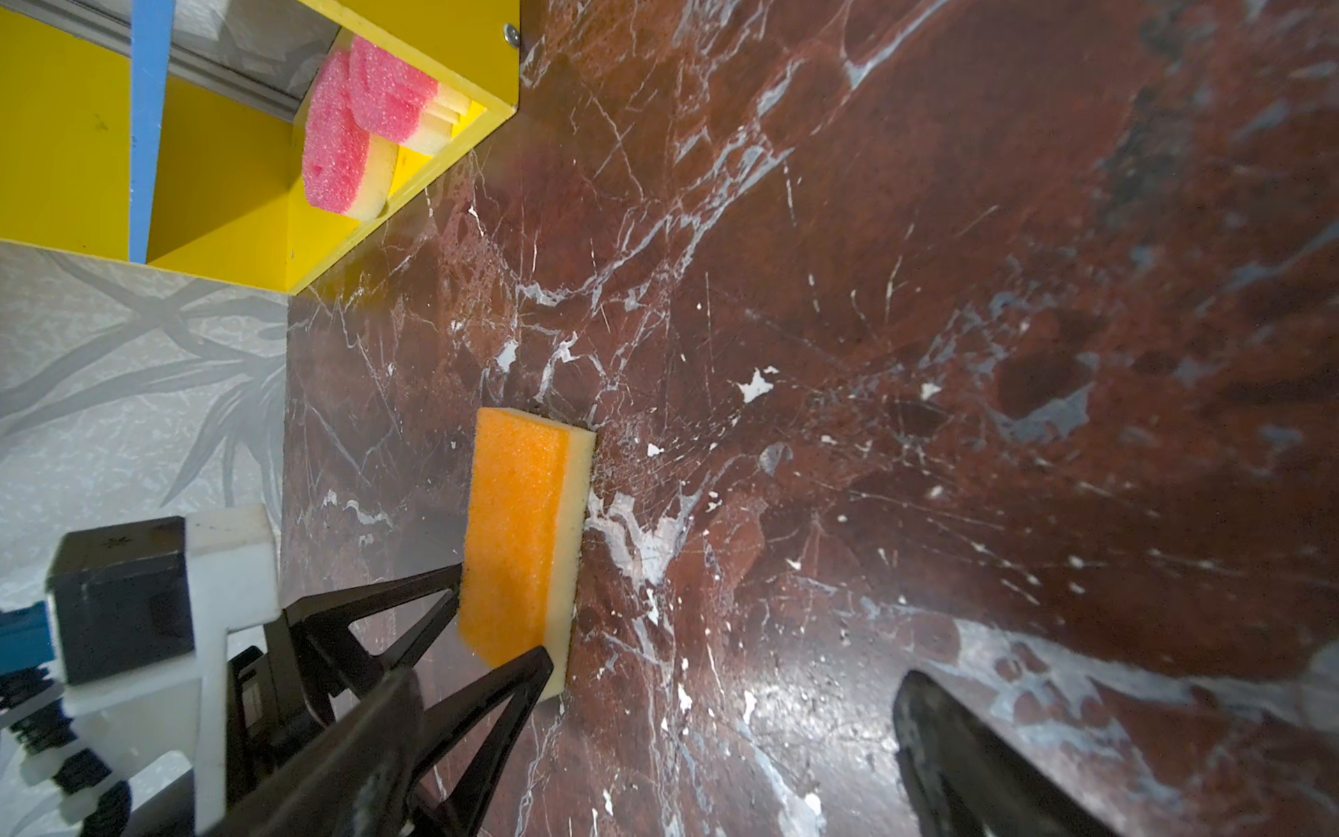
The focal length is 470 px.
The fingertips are 0.07 m off the tabletop.
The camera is 0.14 m above the tabletop.
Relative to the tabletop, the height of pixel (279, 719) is 0.10 m.
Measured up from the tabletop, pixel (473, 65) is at 0.03 m.
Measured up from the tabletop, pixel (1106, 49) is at 0.00 m.
